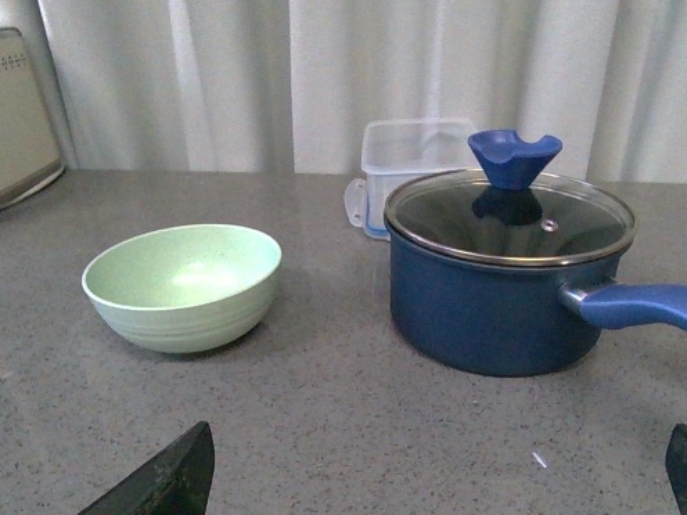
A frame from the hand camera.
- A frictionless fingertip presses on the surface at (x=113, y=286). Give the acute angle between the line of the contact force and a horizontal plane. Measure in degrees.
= 26
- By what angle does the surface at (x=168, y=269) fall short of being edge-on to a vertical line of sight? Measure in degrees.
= 28
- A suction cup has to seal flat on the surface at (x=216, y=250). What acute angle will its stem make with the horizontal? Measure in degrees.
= 22
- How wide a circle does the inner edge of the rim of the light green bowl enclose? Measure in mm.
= 127
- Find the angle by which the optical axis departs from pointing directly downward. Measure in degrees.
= 65
